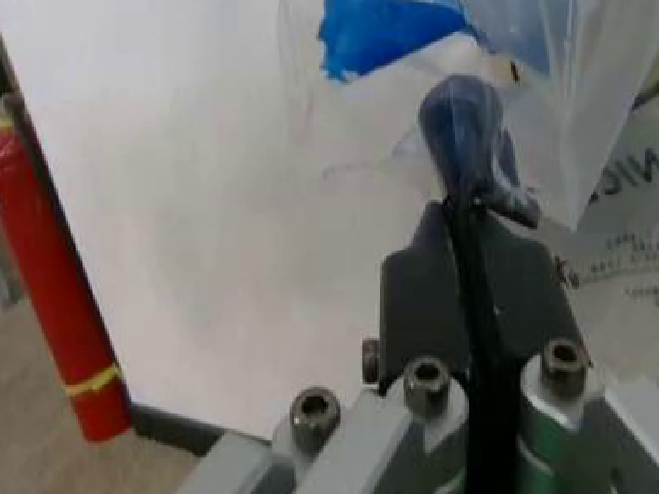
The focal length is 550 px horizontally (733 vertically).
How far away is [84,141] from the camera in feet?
2.887

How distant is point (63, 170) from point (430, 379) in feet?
3.180

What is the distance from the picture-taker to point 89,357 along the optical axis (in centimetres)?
110.2

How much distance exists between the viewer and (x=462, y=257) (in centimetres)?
12.4

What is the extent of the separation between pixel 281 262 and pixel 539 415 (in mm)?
642

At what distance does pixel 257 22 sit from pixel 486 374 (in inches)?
21.83

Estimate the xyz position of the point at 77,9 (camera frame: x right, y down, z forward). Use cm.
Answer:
(-33.5, -23.9, 77.2)

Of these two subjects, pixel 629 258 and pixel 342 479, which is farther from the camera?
pixel 629 258

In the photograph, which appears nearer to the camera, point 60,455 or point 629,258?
point 629,258

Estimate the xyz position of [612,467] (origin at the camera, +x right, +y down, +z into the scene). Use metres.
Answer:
(0.039, 0.023, 0.073)

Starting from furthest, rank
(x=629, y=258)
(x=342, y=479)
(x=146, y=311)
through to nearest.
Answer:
(x=146, y=311) → (x=629, y=258) → (x=342, y=479)

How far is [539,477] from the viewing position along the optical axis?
87 millimetres

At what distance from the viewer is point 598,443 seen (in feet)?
0.251

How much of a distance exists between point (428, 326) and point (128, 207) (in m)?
0.837

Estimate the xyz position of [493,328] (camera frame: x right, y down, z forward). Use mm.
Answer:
(31, 11, 101)

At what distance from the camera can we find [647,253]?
17.69 inches

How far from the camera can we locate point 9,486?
1.110m

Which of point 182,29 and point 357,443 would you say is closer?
point 357,443

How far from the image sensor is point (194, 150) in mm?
738

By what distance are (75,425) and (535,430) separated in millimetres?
1294

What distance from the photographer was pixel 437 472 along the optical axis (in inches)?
3.30

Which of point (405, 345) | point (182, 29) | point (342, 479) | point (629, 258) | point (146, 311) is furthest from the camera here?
point (146, 311)
